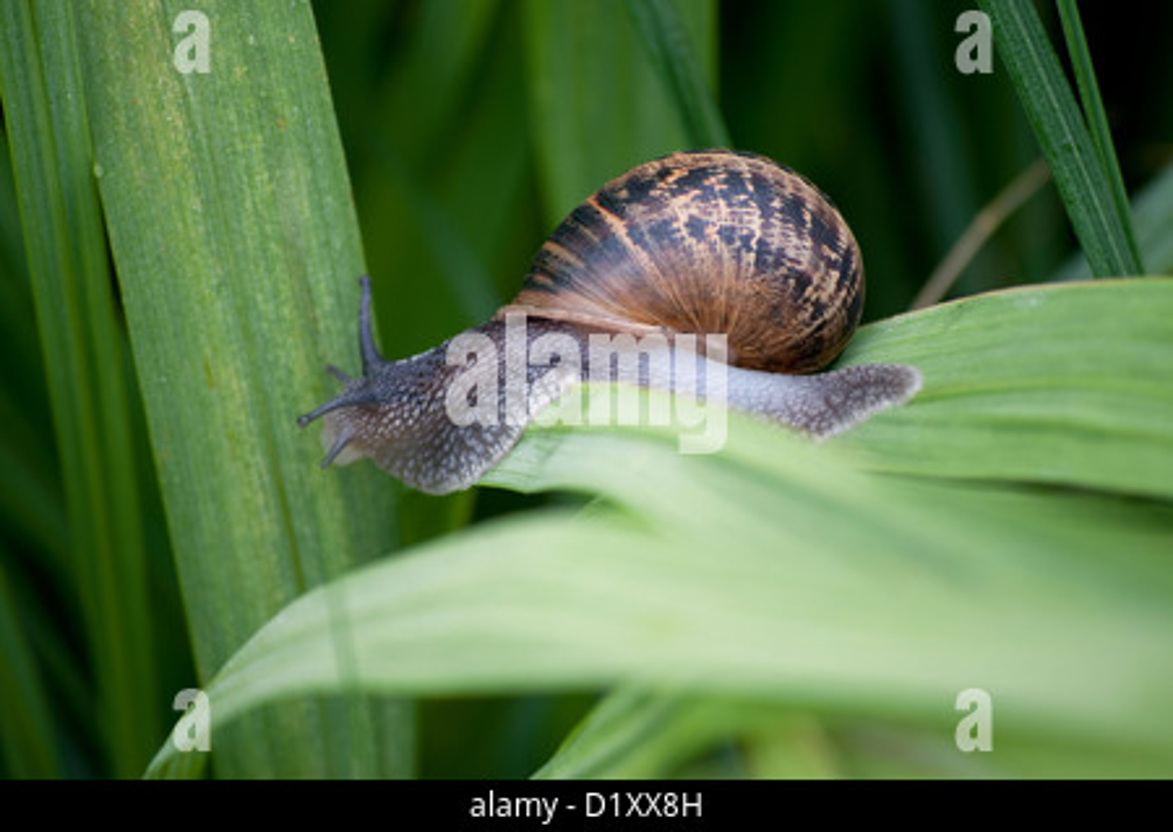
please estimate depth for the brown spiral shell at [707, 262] 126 millimetres
